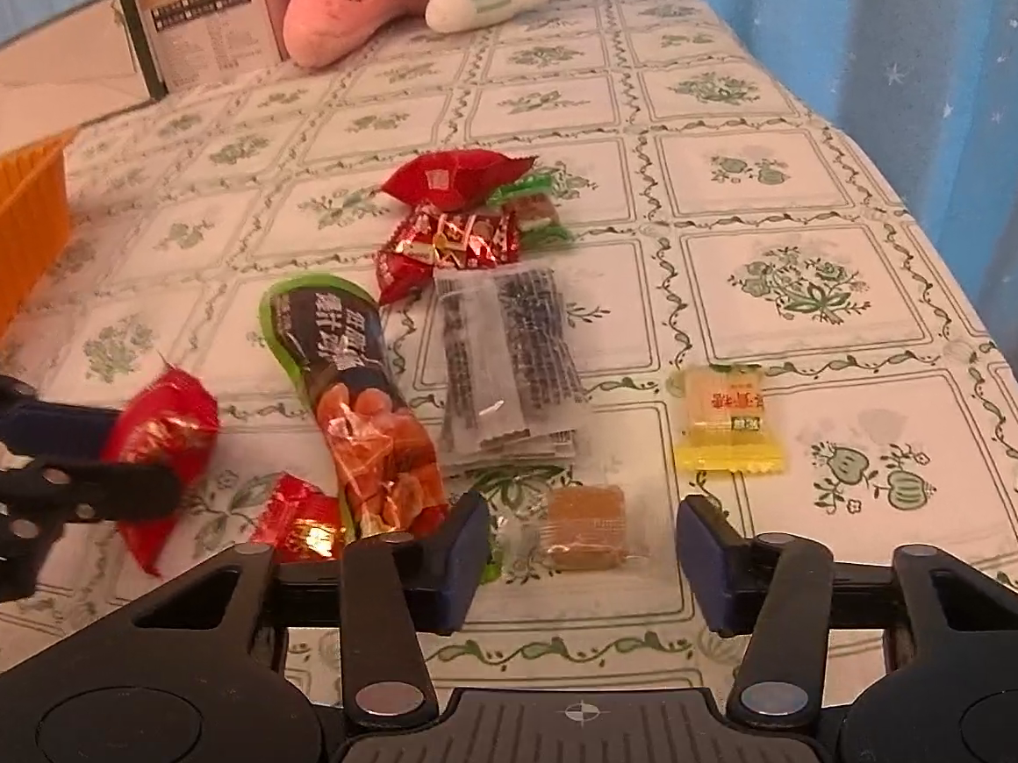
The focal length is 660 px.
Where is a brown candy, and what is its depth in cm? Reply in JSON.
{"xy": [588, 523], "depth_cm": 16.9}
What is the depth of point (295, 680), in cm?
14.8
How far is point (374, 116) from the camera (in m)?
0.379
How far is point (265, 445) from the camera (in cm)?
20.8
